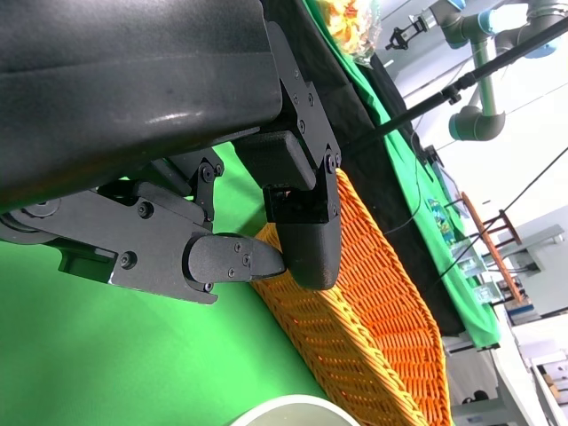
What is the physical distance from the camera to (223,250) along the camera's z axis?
111 mm

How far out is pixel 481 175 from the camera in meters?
1.712

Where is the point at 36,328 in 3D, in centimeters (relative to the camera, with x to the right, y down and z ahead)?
(-13.0, 5.9, 17.6)

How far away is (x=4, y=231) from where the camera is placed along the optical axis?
6.5 centimetres

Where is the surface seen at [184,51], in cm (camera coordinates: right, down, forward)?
(-2.0, -3.0, 6.5)

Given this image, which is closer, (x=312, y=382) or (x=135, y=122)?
(x=135, y=122)

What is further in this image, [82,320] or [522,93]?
[522,93]

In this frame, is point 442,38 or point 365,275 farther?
point 442,38

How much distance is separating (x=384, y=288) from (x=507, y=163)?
156.7 centimetres

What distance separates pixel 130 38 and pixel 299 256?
106 millimetres

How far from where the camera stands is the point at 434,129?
5.548 feet

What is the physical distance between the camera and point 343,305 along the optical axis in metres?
0.272

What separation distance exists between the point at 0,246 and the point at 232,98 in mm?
177

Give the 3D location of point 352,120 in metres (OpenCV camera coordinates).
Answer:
(0.143, -0.214, 0.799)

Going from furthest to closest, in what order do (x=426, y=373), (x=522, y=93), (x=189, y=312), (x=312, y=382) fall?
(x=522, y=93) → (x=426, y=373) → (x=312, y=382) → (x=189, y=312)

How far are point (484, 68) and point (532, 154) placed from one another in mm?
1217

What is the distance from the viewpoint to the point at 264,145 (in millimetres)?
108

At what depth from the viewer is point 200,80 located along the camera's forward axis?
6.7 centimetres

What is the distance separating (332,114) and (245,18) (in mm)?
758

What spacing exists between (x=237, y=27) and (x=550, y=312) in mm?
1429

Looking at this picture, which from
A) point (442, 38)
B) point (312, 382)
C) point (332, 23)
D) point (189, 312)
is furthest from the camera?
point (442, 38)

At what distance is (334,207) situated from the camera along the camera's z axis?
13.8cm

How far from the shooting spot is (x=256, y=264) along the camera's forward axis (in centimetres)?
12.9
